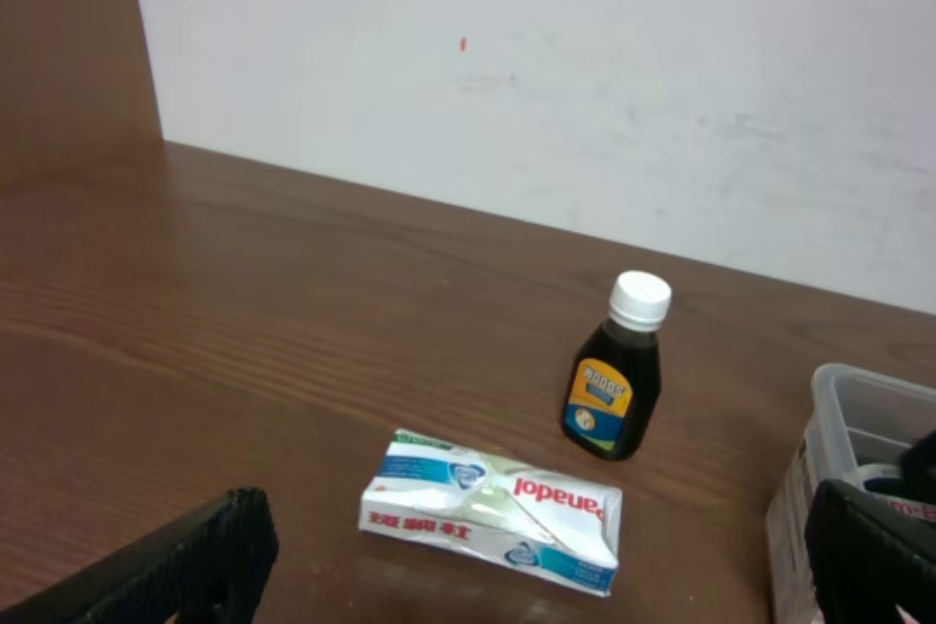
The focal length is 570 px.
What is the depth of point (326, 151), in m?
0.636
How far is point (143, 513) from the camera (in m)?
0.265
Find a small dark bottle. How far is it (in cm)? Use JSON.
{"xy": [614, 389], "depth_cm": 31.4}
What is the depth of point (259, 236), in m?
0.510
